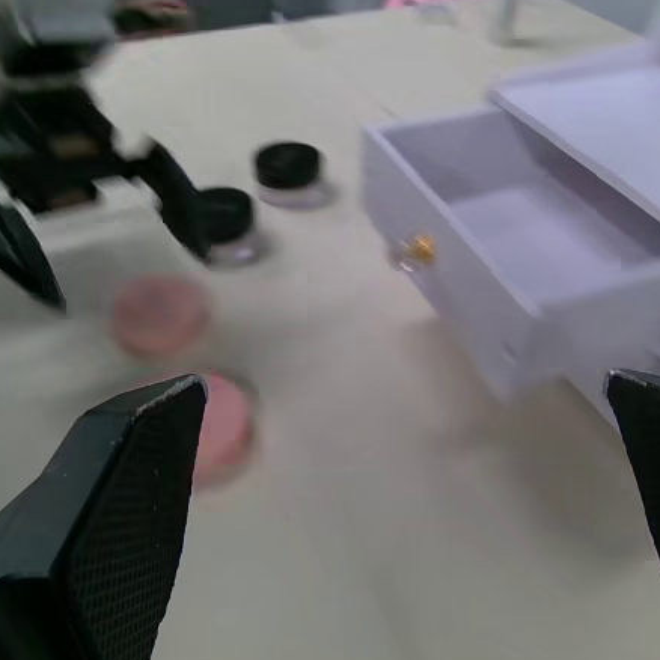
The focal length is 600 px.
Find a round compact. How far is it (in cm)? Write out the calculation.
Location: (287, 166)
Edge pixels: (258, 182), (320, 170)
Size in the image = sqrt((320 - 258)**2 + (182 - 170)**2) = 63 px
Physical size ~ 4.7 cm
Distance from the camera = focal length * physical size / size in the image = 600 * 4.7 / 63 = 44.8 cm
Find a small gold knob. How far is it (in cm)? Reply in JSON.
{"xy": [413, 253], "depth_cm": 26.2}
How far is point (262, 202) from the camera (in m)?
0.447
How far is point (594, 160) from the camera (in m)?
0.260
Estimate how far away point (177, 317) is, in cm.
34.7
